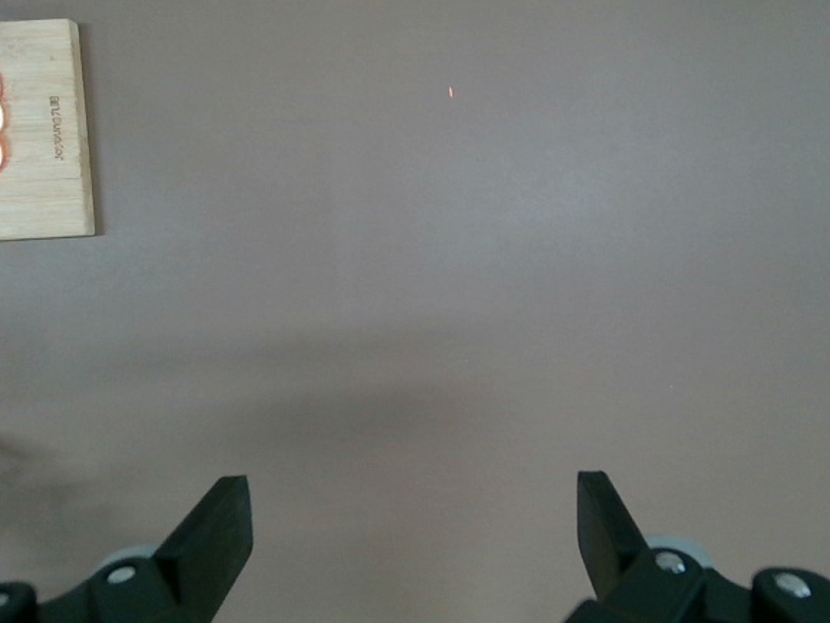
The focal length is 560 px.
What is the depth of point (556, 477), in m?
0.639
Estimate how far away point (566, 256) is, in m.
0.621
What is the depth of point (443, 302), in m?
0.628
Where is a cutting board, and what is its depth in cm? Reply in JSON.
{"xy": [40, 198], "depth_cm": 62.1}
